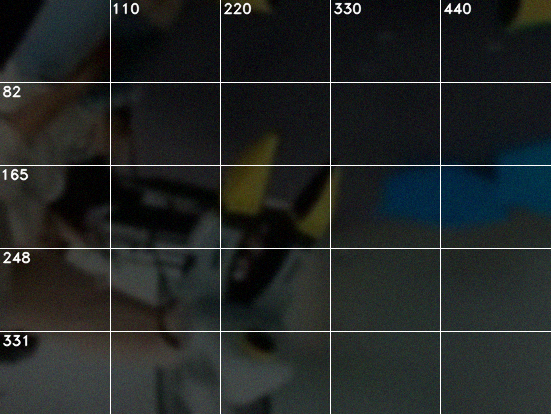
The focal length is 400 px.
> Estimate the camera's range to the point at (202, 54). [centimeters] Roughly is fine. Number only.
29
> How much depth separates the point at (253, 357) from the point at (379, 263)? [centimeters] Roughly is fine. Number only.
80
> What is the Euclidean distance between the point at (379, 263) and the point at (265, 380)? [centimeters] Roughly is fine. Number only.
85
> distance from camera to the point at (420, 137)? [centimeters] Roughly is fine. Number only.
40
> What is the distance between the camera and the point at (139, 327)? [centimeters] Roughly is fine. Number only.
35
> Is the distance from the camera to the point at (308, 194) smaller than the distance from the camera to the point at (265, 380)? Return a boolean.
False
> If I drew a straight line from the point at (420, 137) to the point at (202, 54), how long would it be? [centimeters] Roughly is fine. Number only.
24
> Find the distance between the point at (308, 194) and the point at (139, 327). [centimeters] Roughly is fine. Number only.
20
